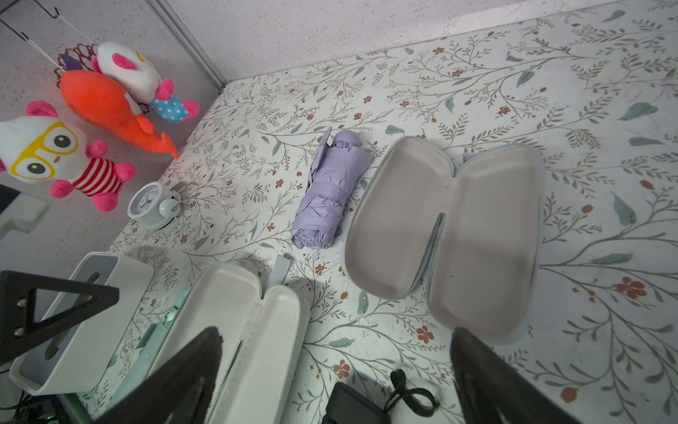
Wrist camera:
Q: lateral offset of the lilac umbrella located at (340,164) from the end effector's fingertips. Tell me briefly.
Around 0.3 cm right.

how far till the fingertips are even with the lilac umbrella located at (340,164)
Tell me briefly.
24.7 cm more.

